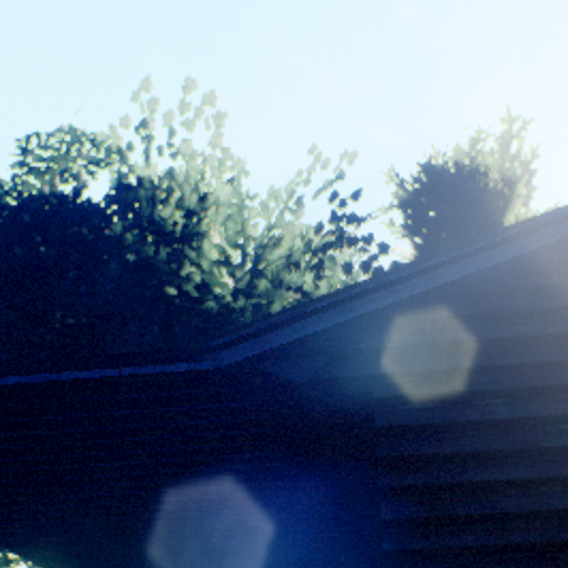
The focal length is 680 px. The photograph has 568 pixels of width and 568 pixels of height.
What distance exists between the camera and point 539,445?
15.1 ft

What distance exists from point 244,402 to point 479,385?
1.87m

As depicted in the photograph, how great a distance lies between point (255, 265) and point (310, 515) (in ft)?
47.1

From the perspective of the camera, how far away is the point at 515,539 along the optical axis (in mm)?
4202

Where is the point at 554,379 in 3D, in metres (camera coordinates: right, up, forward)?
(2.00, -0.71, 4.89)

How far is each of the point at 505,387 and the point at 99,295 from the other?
21083 millimetres

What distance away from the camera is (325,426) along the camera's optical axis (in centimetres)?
581

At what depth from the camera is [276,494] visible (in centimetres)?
709

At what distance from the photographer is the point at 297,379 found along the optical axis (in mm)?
5220

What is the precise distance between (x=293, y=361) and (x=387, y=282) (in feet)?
3.04

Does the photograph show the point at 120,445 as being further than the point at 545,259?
Yes

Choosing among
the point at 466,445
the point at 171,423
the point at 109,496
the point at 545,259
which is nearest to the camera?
the point at 466,445

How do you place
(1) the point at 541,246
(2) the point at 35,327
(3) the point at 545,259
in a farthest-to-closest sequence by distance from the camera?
(2) the point at 35,327 → (3) the point at 545,259 → (1) the point at 541,246

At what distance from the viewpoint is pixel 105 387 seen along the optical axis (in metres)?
5.08

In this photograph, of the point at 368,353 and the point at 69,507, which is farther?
the point at 69,507

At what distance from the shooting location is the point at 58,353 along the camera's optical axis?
77.4 feet

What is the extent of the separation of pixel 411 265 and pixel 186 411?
2174 mm

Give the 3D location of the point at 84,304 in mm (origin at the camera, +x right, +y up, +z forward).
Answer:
(-6623, -891, 23848)

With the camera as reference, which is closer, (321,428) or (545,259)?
(545,259)

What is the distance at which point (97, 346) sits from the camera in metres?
23.2

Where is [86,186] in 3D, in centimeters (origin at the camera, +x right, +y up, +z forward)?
(-707, 319, 2678)

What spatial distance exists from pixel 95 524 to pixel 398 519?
4.77 metres

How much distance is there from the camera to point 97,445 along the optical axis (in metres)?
6.16
